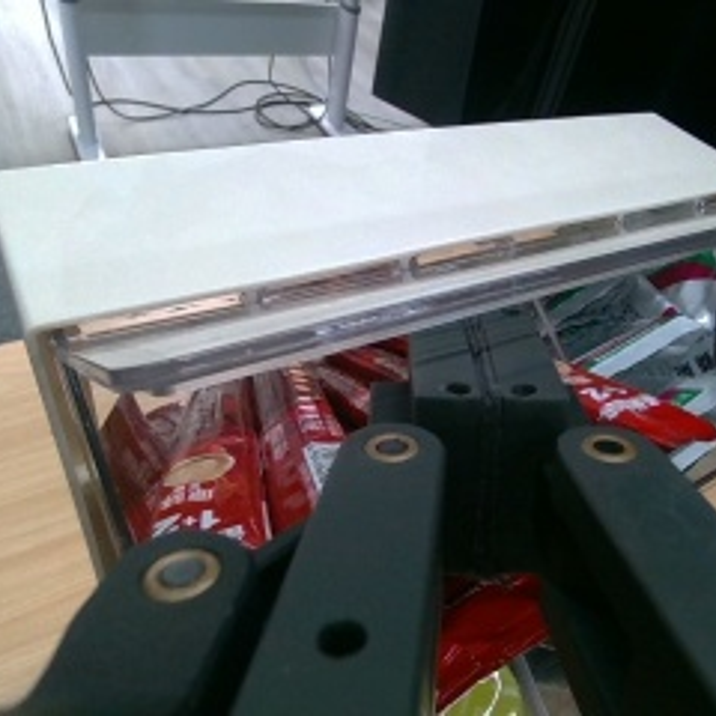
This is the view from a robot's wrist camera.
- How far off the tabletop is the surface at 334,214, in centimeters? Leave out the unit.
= 25
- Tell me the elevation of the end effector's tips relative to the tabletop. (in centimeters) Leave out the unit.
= 27
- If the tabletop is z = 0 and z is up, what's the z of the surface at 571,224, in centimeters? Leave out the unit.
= 25
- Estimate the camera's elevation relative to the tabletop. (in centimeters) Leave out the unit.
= 35
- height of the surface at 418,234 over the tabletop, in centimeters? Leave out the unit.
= 25
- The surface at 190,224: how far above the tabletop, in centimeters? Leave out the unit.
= 25
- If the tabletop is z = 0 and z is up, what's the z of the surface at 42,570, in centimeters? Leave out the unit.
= 0
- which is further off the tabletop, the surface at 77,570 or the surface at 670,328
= surface at 670,328
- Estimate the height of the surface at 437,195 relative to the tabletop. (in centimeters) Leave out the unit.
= 25
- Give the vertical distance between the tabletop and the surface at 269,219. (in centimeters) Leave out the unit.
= 25
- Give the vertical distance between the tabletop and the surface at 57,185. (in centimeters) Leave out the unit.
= 25
